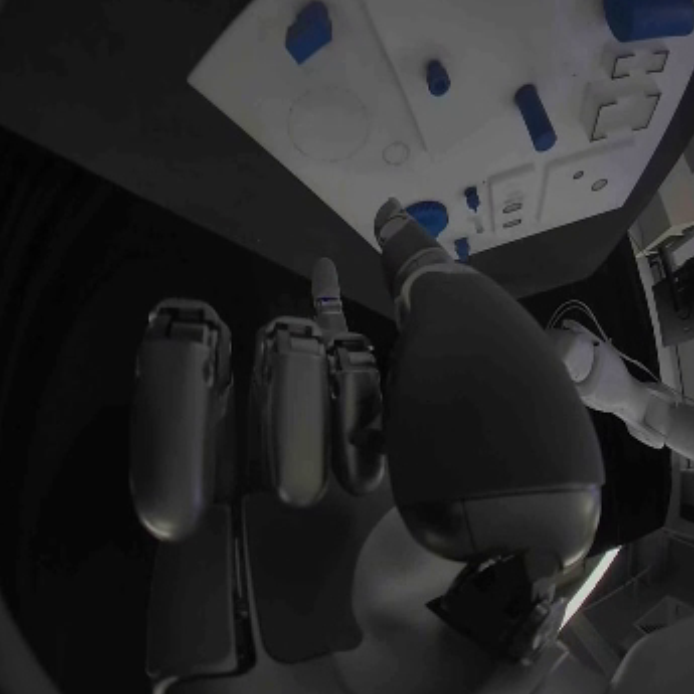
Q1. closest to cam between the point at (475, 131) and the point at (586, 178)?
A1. point at (475, 131)

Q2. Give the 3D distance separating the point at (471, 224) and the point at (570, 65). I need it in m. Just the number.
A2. 0.203

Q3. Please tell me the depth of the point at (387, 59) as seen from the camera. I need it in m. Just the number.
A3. 0.126

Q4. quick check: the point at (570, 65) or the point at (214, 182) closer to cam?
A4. point at (570, 65)

